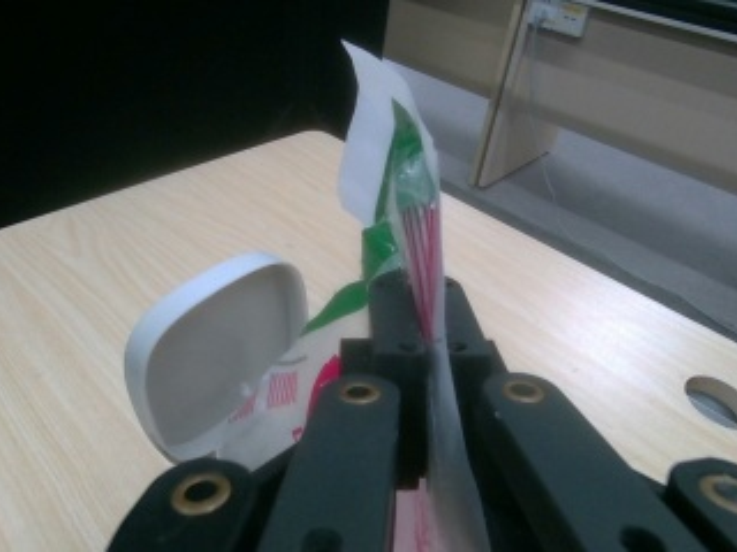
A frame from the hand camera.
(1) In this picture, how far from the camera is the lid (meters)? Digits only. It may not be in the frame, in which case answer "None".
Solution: 0.18
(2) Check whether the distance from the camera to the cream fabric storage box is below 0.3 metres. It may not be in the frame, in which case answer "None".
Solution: None
